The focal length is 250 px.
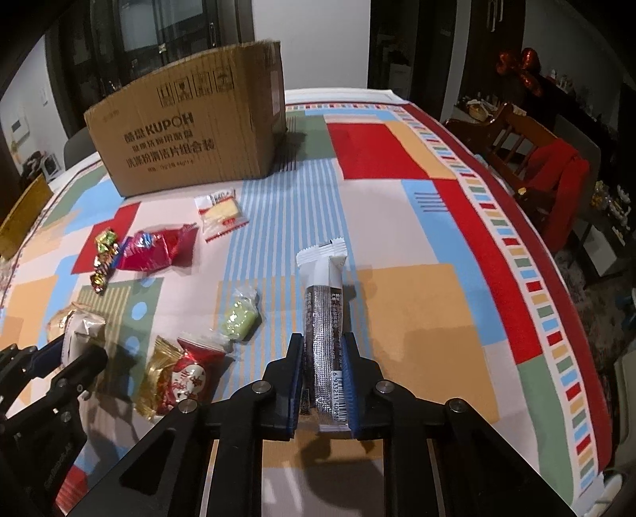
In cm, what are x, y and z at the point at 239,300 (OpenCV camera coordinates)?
(-5.5, 1.8, 15.8)

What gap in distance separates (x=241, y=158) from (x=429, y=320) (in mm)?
225

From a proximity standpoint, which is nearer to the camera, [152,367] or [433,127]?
[152,367]

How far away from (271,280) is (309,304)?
6.0 centimetres

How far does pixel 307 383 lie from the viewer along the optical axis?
9.5 centimetres

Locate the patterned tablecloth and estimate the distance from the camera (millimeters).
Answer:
(417, 247), 190 millimeters

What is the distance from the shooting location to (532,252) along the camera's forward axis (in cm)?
18.5

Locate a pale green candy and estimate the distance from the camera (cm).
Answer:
(240,315), 14.9 cm

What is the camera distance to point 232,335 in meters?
0.14

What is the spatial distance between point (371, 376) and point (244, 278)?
0.12m

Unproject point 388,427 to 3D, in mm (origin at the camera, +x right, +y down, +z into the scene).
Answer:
(20, 45, 60)

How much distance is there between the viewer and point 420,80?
7.229 feet

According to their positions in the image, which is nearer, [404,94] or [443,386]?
[443,386]

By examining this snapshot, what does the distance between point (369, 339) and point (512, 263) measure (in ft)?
0.52

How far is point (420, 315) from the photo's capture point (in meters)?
0.15

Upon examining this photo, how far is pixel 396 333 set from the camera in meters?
0.15

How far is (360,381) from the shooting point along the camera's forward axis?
0.08 metres

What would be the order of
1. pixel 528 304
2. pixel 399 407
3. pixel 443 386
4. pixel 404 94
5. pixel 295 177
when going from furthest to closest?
pixel 404 94, pixel 295 177, pixel 528 304, pixel 443 386, pixel 399 407

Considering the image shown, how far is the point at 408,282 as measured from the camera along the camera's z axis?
0.17 metres
